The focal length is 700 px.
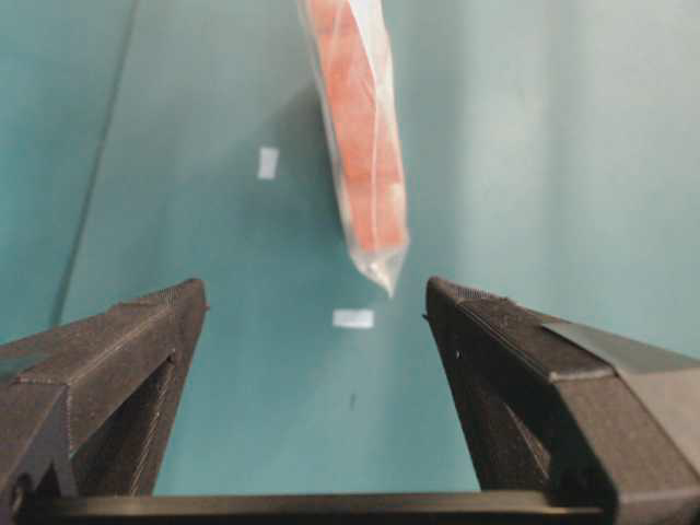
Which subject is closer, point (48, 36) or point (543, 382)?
point (543, 382)

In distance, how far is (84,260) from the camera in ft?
0.986

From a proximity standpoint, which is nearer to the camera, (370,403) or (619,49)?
(370,403)

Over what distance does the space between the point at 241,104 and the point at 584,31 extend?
0.187m

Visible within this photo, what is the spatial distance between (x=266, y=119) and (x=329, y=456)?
6.39 inches

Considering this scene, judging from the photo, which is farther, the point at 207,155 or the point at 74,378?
the point at 207,155

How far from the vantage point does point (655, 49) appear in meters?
0.367

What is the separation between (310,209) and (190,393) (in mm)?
97

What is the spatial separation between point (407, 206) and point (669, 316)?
0.123 m

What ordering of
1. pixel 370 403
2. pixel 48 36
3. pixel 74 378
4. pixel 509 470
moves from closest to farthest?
1. pixel 74 378
2. pixel 509 470
3. pixel 370 403
4. pixel 48 36

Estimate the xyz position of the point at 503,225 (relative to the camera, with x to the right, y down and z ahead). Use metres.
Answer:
(0.075, -0.015, 0.316)

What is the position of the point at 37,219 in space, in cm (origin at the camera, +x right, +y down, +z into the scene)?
(-13.4, -1.7, 31.0)

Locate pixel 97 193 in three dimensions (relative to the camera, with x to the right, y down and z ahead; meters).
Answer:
(-0.109, -0.030, 0.316)

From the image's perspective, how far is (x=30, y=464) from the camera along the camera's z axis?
0.248ft

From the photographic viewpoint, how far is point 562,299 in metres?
0.301

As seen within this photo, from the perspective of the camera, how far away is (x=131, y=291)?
29.5 cm

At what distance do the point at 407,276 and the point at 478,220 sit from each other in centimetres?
4.4

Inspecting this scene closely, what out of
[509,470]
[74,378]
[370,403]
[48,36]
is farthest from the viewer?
[48,36]

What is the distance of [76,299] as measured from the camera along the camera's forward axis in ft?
0.959

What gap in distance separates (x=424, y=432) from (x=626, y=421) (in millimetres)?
200

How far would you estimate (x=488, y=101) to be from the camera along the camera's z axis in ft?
1.138

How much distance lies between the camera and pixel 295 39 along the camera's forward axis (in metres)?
0.360

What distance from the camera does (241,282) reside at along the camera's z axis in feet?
0.981
